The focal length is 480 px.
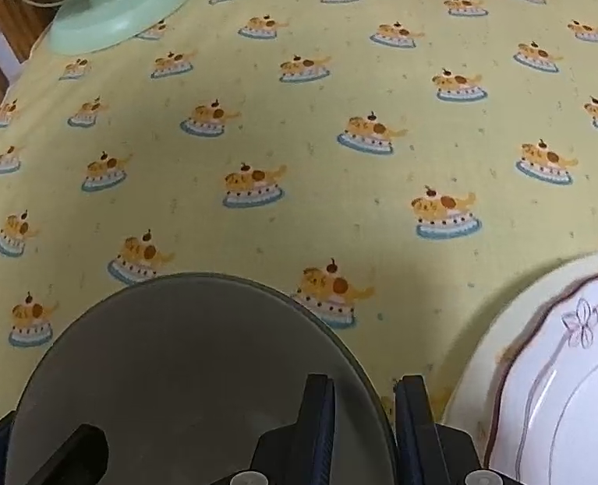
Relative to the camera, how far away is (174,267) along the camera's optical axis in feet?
0.892

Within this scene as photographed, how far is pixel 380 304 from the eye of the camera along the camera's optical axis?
24.2cm

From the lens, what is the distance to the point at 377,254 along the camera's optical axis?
25.7 cm

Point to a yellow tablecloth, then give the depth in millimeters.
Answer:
(405, 64), 341 millimeters

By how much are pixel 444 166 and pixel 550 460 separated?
184 mm

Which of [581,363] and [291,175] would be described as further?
[291,175]

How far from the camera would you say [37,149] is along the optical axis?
1.154 feet

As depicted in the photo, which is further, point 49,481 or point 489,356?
point 489,356

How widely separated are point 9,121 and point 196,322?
14.66 inches

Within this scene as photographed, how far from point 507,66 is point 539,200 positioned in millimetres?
132

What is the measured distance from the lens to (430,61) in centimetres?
34.1

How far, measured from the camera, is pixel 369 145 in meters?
0.301

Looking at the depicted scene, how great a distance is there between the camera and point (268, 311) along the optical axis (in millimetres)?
128

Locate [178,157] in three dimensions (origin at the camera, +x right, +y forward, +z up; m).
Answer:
(-0.083, 0.319, 0.058)

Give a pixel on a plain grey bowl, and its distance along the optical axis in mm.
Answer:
(178, 360), 138 mm

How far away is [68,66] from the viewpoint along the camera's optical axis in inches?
16.32

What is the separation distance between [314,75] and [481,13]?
0.171m

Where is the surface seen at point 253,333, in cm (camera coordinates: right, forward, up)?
(-1.3, 13.0, -2.5)

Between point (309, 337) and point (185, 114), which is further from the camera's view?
point (185, 114)
